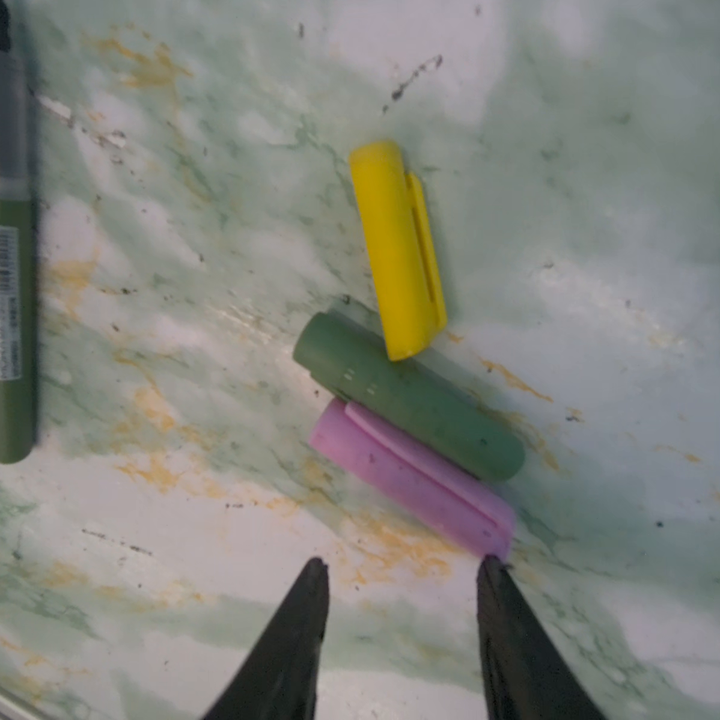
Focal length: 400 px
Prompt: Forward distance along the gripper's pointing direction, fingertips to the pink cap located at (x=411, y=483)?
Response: 0.012 m.

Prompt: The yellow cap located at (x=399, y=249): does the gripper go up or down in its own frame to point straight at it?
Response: Up.

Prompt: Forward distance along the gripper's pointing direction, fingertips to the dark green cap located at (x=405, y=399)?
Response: 0.015 m.

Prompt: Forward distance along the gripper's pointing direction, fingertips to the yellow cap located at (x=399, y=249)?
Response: 0.021 m.

